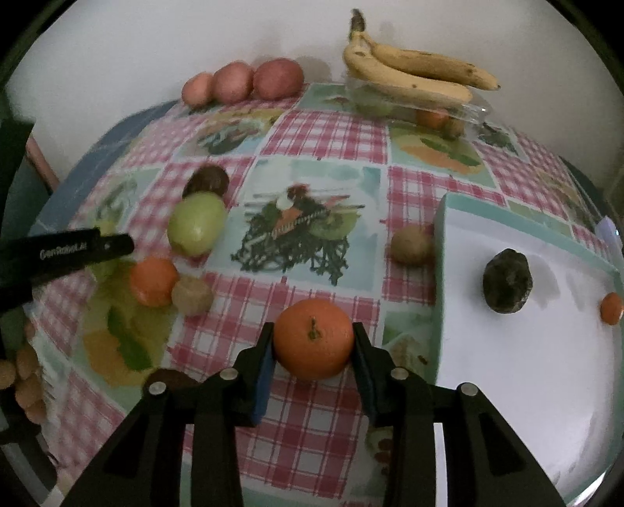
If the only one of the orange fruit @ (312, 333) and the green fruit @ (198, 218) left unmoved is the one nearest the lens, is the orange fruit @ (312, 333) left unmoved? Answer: Yes
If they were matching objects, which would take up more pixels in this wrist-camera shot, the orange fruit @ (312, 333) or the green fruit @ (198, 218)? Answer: The orange fruit
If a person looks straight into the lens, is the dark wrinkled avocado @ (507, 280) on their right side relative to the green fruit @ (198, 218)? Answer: No
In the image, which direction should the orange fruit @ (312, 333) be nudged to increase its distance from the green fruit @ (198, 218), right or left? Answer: Right
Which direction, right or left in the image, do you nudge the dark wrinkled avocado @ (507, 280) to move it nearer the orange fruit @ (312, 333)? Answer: Left
